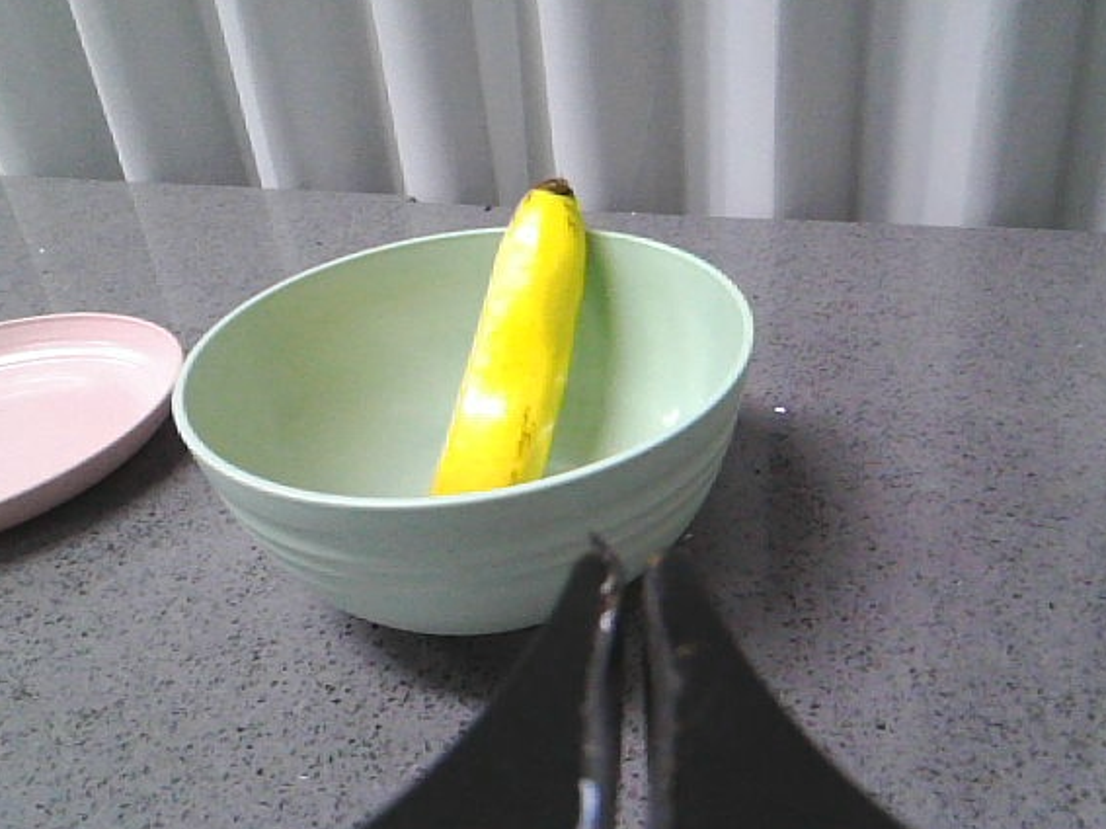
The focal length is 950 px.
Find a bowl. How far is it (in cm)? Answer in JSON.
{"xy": [383, 552], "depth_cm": 26.3}
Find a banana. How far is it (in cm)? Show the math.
Pixel: (515, 350)
Edges: (476, 331), (572, 358)
Size in the image = √((572 − 476)² + (358 − 331)²) = 100 px
Physical size ≈ 3.9 cm
Distance from the camera = focal length × physical size / size in the image = 950 × 3.9 / 100 = 37.0 cm
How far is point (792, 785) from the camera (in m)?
0.069
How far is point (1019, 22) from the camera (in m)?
0.576
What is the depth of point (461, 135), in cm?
73.8
